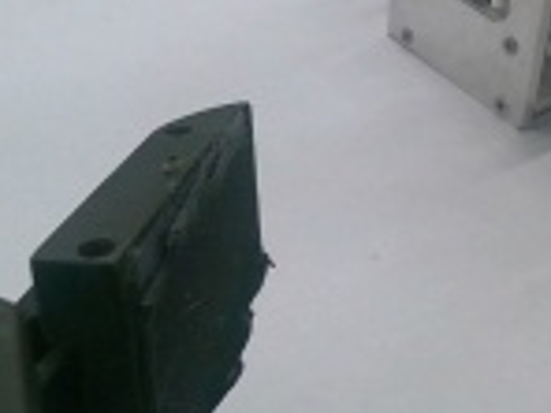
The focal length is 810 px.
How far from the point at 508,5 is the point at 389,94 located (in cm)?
7.0

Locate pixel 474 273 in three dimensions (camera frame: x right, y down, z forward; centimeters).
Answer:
(7.1, 2.4, 28.1)

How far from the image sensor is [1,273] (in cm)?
29.3

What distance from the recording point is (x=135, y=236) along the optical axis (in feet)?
0.243

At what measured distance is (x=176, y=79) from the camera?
384 millimetres

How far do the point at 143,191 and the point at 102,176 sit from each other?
10.00 inches

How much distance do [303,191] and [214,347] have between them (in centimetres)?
23.3

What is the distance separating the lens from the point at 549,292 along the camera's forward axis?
27.2cm

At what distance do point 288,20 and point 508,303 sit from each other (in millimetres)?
216

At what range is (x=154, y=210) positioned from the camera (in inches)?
3.06

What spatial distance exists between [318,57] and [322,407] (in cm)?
20.2

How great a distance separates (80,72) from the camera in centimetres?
39.0

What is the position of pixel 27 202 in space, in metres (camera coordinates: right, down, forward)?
(-0.088, -0.002, 0.321)

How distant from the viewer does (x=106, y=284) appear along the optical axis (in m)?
0.071

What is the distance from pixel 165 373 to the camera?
0.255 ft

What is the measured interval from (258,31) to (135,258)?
1.169 ft

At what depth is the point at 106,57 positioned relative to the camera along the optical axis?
1.309 ft

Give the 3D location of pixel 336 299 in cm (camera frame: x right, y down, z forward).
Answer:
(2.2, 3.1, 27.6)
